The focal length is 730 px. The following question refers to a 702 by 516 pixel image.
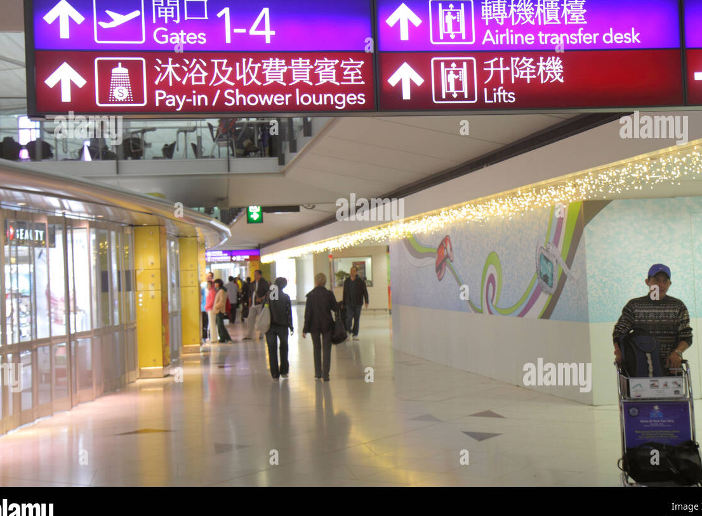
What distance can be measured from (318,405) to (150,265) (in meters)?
5.52

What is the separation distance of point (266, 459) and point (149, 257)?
758 centimetres

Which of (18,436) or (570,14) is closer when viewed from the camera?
(570,14)

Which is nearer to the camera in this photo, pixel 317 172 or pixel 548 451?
pixel 548 451

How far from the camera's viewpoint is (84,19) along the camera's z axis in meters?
3.52

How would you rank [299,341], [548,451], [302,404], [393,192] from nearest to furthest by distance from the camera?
1. [548,451]
2. [302,404]
3. [393,192]
4. [299,341]

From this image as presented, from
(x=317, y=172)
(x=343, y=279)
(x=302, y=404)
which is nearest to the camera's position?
(x=302, y=404)

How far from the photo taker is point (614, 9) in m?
3.83

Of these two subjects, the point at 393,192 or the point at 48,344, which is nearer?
the point at 48,344

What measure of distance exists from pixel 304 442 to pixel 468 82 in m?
4.25

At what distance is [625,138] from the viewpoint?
6.41 metres

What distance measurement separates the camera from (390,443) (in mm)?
6724

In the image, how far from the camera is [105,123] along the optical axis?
42.7 feet

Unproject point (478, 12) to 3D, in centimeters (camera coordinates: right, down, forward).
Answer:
(67, -130, 379)

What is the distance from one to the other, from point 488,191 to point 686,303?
2.73m

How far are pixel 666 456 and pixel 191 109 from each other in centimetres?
378

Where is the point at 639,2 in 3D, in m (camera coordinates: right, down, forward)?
(1.55, -1.38, 3.84)

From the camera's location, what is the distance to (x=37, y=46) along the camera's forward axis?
3.46m

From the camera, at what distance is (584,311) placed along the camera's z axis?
8162 millimetres

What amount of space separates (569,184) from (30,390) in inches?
263

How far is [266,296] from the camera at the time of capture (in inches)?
437

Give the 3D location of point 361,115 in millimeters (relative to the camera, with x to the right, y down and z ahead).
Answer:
(55, -745, 3772)
